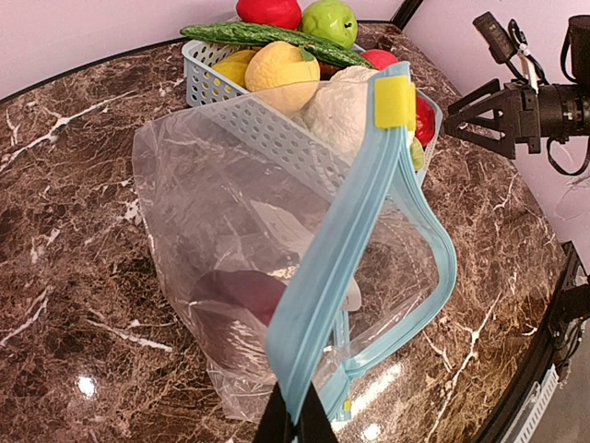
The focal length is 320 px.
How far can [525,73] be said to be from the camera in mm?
233

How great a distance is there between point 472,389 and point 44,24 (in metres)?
0.735

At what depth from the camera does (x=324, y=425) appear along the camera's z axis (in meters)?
0.064

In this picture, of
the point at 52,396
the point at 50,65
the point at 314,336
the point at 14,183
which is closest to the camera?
the point at 314,336

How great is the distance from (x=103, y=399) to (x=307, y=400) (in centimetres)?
24.6

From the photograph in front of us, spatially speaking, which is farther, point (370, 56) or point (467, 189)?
point (467, 189)

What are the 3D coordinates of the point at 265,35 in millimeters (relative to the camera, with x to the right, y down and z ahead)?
(-23, -199, 297)

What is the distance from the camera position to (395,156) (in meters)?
0.081

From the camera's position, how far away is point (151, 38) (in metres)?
0.400

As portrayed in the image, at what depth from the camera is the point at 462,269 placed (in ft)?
1.306

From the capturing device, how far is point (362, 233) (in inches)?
2.94

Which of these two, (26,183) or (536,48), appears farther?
(536,48)

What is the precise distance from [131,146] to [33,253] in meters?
0.160

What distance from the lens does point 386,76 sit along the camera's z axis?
82 millimetres

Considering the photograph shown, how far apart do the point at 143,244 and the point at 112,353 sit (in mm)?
110

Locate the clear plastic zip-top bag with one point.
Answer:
(230, 212)

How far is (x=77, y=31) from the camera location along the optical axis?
311 millimetres

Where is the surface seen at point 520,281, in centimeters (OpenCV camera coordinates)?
(40.1, 10.0, 43.5)
